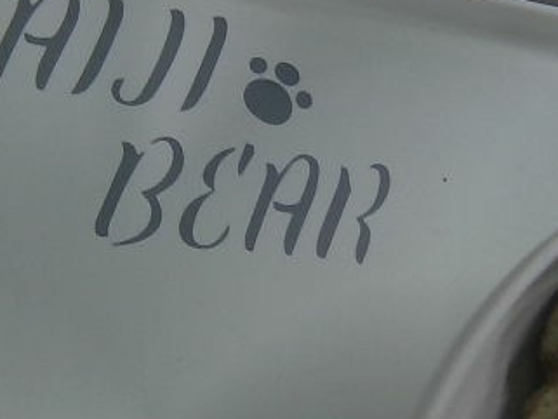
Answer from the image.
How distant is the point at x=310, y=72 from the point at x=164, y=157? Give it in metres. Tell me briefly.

Best guess: 0.05 m.

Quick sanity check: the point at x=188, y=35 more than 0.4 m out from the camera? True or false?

False

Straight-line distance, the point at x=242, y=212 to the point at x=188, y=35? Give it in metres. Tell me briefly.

About 0.05 m, straight-line.

